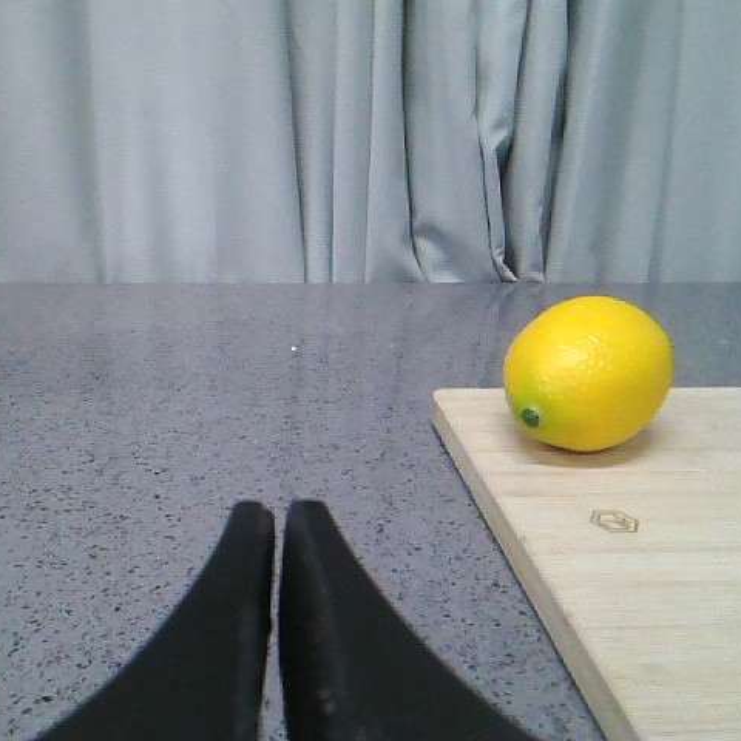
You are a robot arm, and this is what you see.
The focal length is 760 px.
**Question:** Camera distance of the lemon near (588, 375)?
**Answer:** 32.2 cm.

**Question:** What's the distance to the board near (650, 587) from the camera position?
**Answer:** 25.7 cm.

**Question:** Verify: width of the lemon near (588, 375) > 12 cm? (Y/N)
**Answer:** N.

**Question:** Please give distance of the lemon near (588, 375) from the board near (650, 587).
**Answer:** 9.4 cm.

